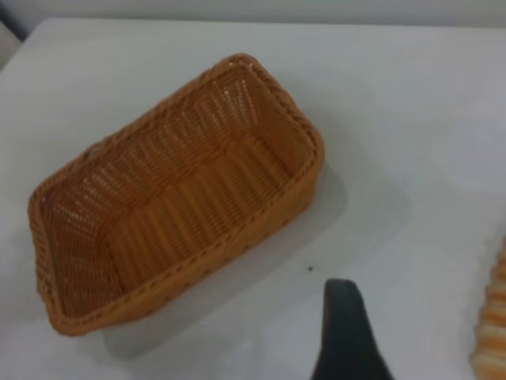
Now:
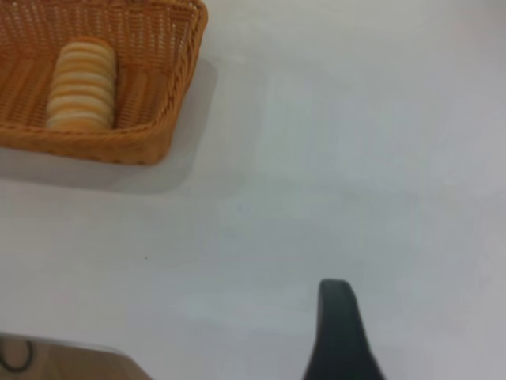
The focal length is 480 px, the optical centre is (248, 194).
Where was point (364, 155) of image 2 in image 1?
out of view
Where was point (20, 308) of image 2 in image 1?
out of view
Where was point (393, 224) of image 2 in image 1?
out of view
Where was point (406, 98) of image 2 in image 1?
out of view
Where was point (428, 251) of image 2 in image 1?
out of view
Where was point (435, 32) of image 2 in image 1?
out of view
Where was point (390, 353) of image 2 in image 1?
out of view
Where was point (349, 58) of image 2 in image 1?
out of view
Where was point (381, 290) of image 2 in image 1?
out of view
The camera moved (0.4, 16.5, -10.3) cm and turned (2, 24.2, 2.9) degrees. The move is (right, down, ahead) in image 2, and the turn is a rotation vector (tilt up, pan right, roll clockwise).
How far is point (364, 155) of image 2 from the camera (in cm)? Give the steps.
Match in image 1: out of view, so can't triangulate
Depth by eye: about 52.1 cm
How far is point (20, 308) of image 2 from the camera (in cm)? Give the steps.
Match in image 1: out of view, so can't triangulate
Depth by eye: about 43.5 cm
